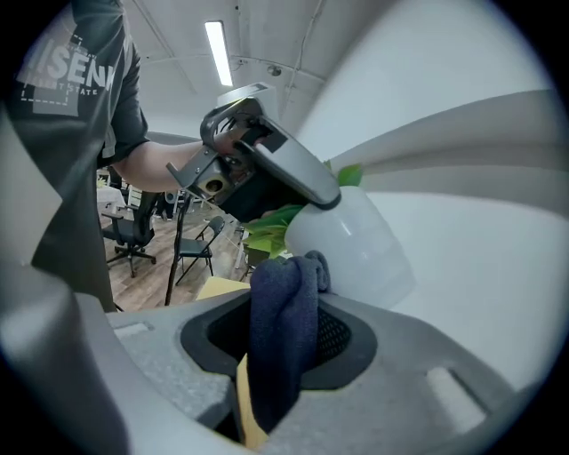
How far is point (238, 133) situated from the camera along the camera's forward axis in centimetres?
11.1

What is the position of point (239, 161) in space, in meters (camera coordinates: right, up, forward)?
(-0.041, 0.061, 0.119)

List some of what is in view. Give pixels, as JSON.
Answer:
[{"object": "dark blue cloth", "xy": [283, 306]}]

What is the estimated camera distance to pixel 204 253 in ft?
4.413

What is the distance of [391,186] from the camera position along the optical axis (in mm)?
452

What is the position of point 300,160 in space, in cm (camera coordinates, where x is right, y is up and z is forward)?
(1.3, 4.7, 9.3)

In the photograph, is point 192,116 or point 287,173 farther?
point 192,116

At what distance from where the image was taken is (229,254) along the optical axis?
8.061ft

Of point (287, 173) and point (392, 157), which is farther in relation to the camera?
point (392, 157)

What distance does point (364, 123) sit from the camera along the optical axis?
0.450m

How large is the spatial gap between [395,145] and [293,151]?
1.767 feet

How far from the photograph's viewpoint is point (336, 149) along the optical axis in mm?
663

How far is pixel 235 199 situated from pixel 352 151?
63.6 cm

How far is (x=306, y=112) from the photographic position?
82.59 inches

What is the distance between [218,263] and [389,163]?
2.416 metres

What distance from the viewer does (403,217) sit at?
1.251 ft

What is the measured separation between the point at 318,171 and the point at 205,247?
161.8cm

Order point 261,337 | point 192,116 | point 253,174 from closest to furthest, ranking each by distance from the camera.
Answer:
point 261,337, point 253,174, point 192,116
